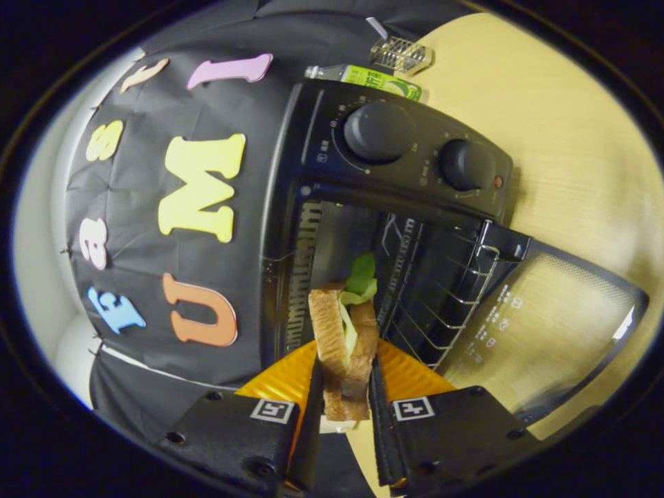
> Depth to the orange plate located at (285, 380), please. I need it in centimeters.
Estimated at 8.2 centimeters.
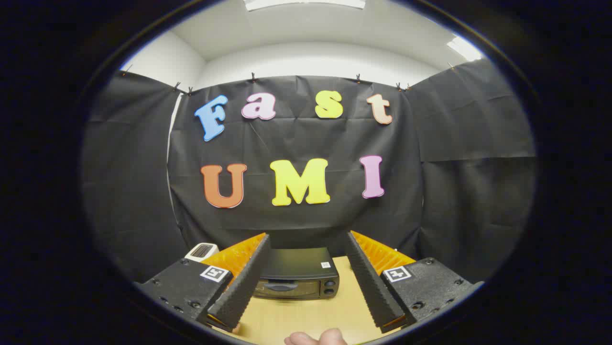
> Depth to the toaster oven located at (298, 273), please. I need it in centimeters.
Estimated at 42.9 centimeters.
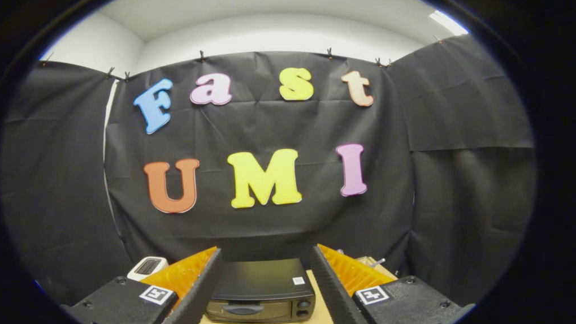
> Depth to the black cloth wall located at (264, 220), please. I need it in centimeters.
Estimated at 85.0 centimeters.
